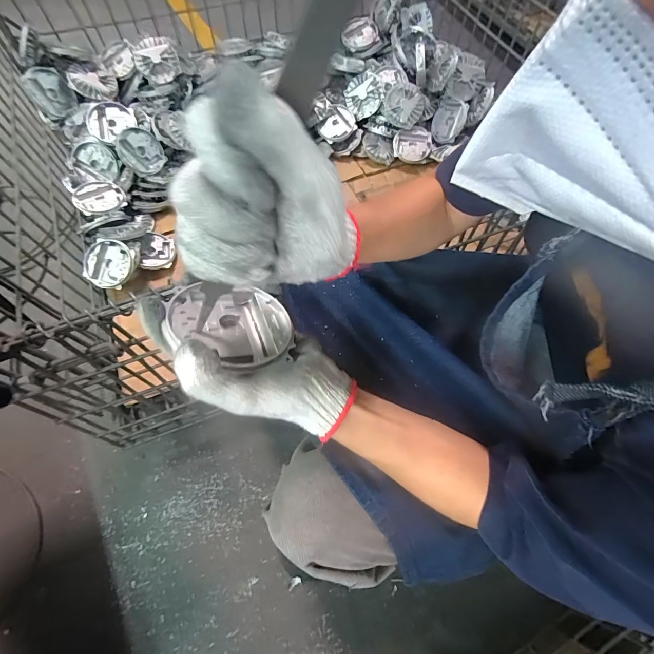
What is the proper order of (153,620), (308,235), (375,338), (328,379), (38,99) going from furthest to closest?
(38,99) → (153,620) → (375,338) → (328,379) → (308,235)

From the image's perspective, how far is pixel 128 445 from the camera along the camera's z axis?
723 millimetres

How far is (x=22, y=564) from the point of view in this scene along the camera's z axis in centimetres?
70.6

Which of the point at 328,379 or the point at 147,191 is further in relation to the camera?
the point at 147,191

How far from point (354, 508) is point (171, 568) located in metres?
0.614

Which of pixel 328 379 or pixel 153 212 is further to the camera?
pixel 153 212

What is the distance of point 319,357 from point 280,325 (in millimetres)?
48

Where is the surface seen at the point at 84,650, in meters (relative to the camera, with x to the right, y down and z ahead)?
(-0.461, 0.615, 0.659)

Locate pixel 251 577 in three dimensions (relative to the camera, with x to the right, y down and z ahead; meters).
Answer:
(-0.152, 0.508, 0.701)

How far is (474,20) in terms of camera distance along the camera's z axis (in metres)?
0.918

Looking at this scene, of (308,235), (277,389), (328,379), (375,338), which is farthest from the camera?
(375,338)

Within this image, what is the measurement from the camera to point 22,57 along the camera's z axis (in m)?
0.866

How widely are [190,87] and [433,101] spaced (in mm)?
694

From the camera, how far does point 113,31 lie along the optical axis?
951mm

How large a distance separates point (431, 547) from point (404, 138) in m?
0.998

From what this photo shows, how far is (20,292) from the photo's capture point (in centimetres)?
55.7

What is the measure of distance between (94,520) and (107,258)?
1.902ft

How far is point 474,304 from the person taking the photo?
1.529 feet

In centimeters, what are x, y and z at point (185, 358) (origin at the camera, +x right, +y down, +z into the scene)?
(-10.2, 2.2, 24.9)

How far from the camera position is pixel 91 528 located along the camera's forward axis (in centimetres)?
74.7

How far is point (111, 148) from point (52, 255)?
0.353m

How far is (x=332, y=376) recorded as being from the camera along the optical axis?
0.306 meters
